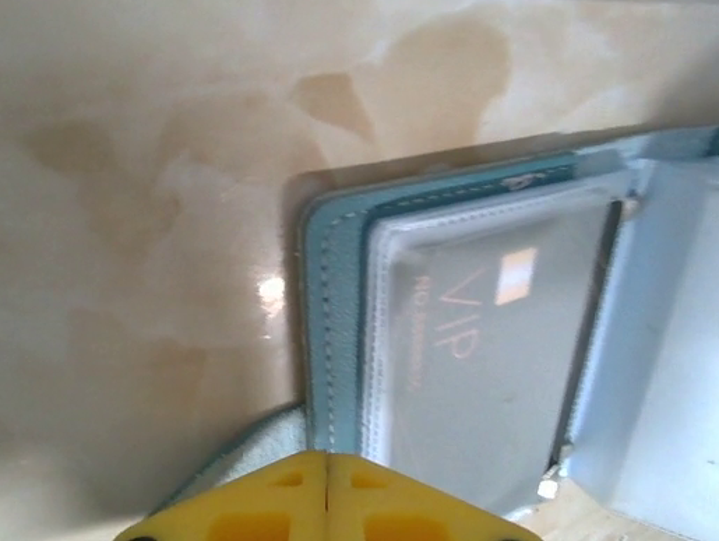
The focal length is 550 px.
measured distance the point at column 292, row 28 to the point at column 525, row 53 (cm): 4.4
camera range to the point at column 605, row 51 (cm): 10.7
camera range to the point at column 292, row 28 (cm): 7.5
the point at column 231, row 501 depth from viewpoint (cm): 7.2
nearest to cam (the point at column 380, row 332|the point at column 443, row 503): point at column 443, row 503
